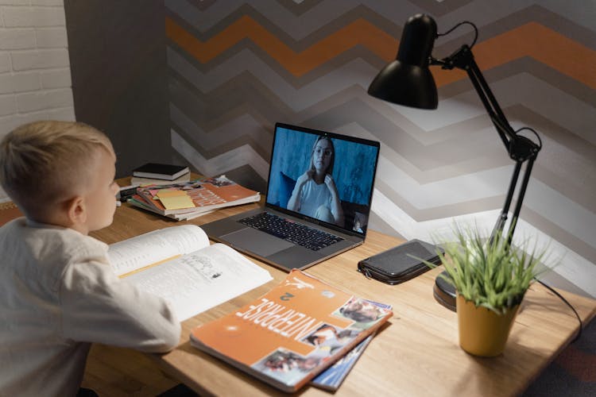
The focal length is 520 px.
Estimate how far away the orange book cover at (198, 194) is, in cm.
162.3
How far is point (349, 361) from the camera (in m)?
0.826
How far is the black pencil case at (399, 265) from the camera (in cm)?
118.5
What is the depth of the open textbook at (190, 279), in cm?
114.2
